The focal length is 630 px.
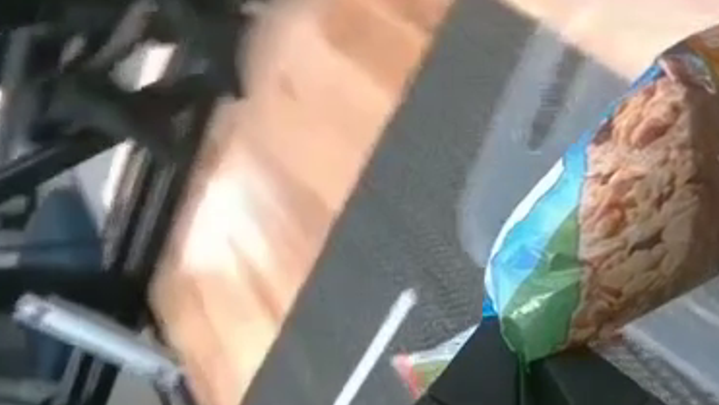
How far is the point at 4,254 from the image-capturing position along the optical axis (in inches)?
23.68

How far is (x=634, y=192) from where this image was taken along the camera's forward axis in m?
0.082

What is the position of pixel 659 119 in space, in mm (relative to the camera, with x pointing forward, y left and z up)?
(83, -42, 12)

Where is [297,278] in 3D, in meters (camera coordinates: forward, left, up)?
(0.459, 0.042, -0.054)

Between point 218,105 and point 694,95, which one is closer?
point 694,95

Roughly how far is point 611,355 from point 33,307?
1.723ft

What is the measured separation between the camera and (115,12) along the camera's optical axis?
37.2 cm

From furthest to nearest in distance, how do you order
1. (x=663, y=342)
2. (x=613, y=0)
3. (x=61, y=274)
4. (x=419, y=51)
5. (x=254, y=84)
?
1. (x=61, y=274)
2. (x=254, y=84)
3. (x=419, y=51)
4. (x=613, y=0)
5. (x=663, y=342)

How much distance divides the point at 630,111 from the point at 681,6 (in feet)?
0.696

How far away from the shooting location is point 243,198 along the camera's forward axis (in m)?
0.536

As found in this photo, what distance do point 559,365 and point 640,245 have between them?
0.020m

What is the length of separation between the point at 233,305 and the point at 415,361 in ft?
0.785

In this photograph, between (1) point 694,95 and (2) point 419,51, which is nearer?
(1) point 694,95

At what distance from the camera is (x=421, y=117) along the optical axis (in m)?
0.377

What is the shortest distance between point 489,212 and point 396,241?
0.240ft

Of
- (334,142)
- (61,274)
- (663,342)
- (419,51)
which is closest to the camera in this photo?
(663,342)

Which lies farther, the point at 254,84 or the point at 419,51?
the point at 254,84

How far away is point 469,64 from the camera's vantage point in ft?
1.152

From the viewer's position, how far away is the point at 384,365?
0.376 m

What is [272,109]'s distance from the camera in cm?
51.6

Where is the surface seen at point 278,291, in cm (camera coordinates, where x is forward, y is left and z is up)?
(47.8, 5.8, -6.6)

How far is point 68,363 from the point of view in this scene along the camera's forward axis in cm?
77.3

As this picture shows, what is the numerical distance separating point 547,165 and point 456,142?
0.064 meters
